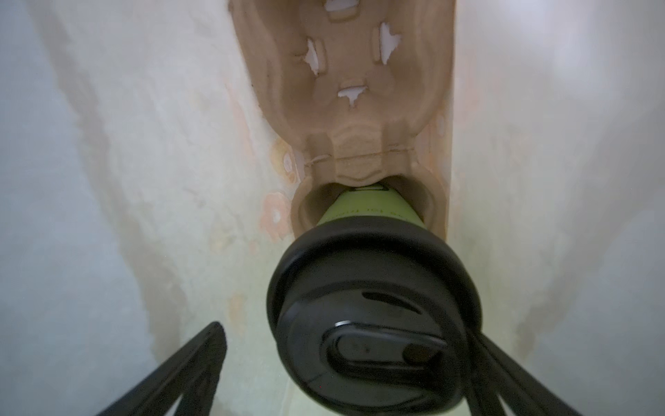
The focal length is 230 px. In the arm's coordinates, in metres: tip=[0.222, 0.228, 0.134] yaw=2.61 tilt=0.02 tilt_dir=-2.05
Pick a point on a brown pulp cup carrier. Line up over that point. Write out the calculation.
Brown pulp cup carrier: pixel (345, 101)
Going straight down, the gripper lands at: (338, 335)
Error right in the image ≈ 0.004 m
Error up in the image ≈ 0.076 m
Image right, in the arm's axes = (cos(yaw), sin(yaw)) = (cos(2.61), sin(2.61)) = (-0.862, 0.507)
Image up, in the arm's axes = (-sin(yaw), cos(yaw)) = (-0.507, -0.862)
Move = error right × image right + error up × image up = 0.004 × (-0.862, 0.507) + 0.076 × (-0.507, -0.862) = (-0.042, -0.063) m
New position = tip + move = (0.222, 0.228) + (-0.042, -0.063) = (0.180, 0.165) m
Distance to move = √((-0.042)² + (-0.063)²) = 0.076 m
Lined up before the move (within 0.02 m)? 0.076 ≥ 0.02, so no
